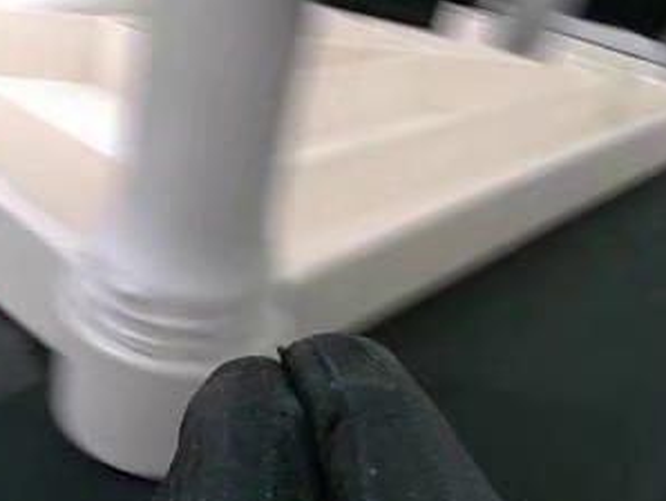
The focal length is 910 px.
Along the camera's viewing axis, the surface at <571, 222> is 39 cm out.
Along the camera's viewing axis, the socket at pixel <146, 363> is 17 cm out.
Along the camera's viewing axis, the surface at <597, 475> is 24 cm out.
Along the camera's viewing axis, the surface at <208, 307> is 17 cm out.
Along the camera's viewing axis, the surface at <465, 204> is 29 cm out.
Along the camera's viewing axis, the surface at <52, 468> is 18 cm out.
